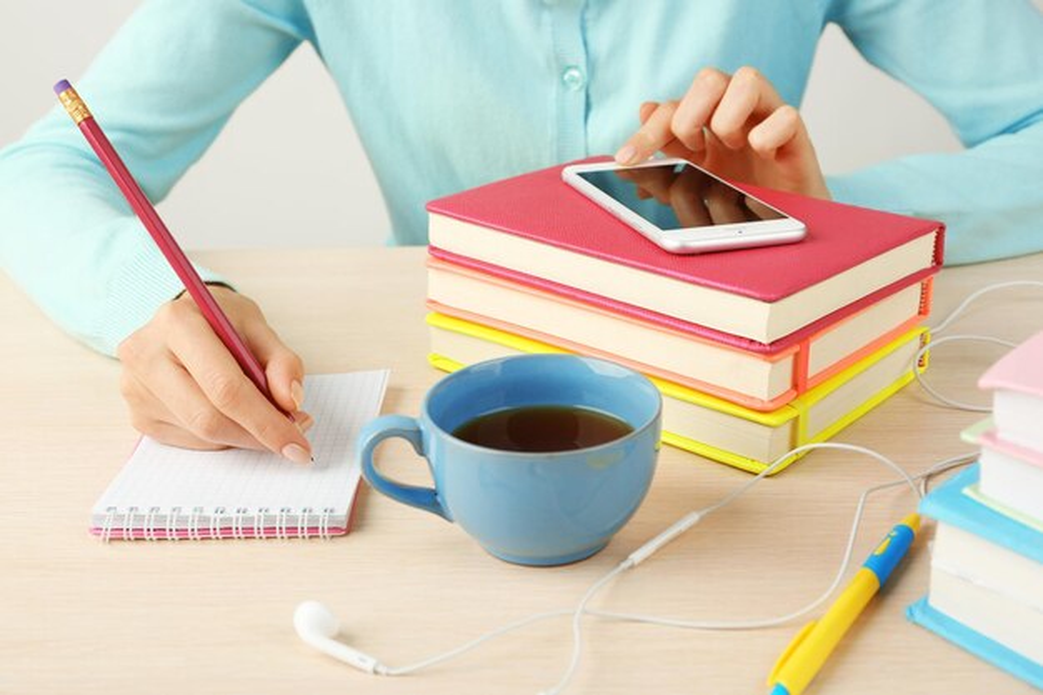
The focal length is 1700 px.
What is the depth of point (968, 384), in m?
0.800
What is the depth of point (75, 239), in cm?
91.8
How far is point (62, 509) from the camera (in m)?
0.716
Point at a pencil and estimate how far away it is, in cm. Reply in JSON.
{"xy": [165, 240], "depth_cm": 74.0}
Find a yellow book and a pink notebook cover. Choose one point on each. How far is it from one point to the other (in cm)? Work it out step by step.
Yellow book: at (717, 414), depth ≈ 72.7 cm
Pink notebook cover: at (722, 272), depth ≈ 71.0 cm
Offset in the image plane ≈ 6.0 cm
Depth offset = 72.7 - 71.0 = 1.7 cm
Total distance = sqrt(offset in the image plane^2 + depth offset^2) = sqrt(6.0^2 + 1.7^2) = 6.2 cm
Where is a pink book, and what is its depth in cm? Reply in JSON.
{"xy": [688, 282], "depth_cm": 71.0}
